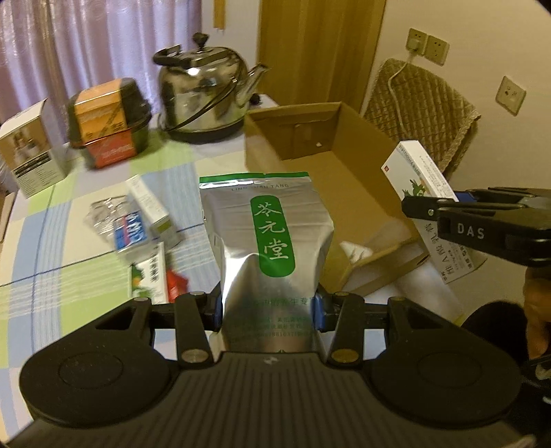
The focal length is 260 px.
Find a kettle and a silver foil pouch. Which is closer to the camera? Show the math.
Kettle: pixel (207, 88), depth ≈ 47.5 cm
Silver foil pouch: pixel (268, 224), depth ≈ 13.8 cm
Depths: 13.8 < 47.5
Closer to the camera: silver foil pouch
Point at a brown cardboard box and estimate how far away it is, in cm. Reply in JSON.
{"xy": [326, 140], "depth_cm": 54.0}
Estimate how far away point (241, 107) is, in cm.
54.3
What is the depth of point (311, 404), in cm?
4.4
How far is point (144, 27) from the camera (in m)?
0.966
